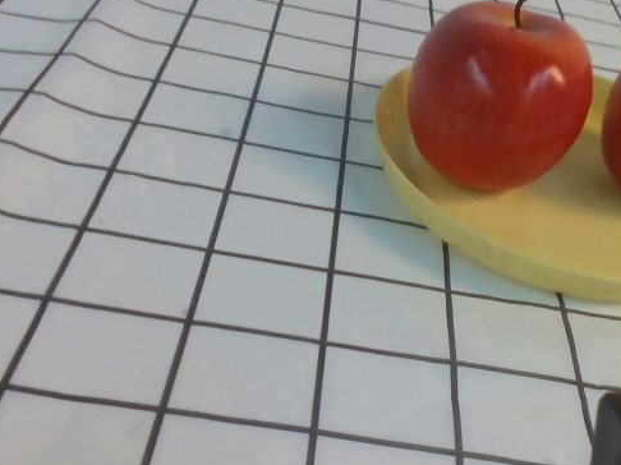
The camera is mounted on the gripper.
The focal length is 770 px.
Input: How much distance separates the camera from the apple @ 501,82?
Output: ~30.8 cm.
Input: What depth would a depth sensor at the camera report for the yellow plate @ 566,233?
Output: ~35.2 cm.
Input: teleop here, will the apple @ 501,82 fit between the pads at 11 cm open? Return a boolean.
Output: True
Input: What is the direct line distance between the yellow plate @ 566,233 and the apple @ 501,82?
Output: ~8.1 cm.
